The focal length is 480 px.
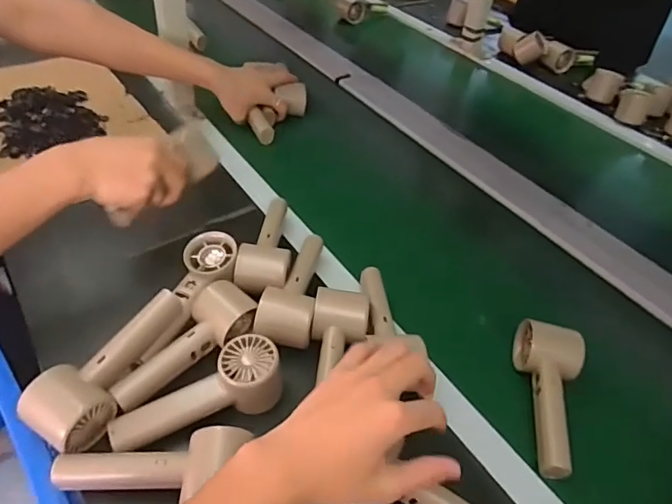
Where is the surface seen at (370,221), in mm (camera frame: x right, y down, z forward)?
(56, -50, 790)

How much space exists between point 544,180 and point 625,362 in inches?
28.48

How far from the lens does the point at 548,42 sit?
3.582 ft

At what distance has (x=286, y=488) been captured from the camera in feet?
1.039

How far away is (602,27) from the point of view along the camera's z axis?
4.301ft

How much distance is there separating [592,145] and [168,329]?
100.5 centimetres

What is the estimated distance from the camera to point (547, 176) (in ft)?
3.978

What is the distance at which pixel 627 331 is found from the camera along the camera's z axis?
61.5 cm

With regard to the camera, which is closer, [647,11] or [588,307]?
[588,307]

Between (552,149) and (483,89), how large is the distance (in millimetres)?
228

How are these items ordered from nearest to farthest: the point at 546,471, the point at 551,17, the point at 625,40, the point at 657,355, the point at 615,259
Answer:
the point at 546,471 < the point at 657,355 < the point at 615,259 < the point at 625,40 < the point at 551,17

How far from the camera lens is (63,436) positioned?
1.288 feet

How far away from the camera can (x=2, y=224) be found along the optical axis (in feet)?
1.509

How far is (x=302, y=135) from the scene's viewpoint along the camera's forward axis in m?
0.854

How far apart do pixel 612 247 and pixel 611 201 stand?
1.405ft

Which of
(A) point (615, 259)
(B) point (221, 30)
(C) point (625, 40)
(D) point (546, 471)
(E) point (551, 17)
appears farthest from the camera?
(E) point (551, 17)

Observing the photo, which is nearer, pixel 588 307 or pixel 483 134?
pixel 588 307

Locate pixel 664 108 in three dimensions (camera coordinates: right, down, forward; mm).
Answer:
(652, -284, 962)

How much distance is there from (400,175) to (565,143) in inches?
21.85

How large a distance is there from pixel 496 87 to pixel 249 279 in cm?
94.4

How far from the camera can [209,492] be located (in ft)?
1.039

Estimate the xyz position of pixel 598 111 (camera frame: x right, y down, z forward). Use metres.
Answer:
(0.549, -0.294, 1.014)
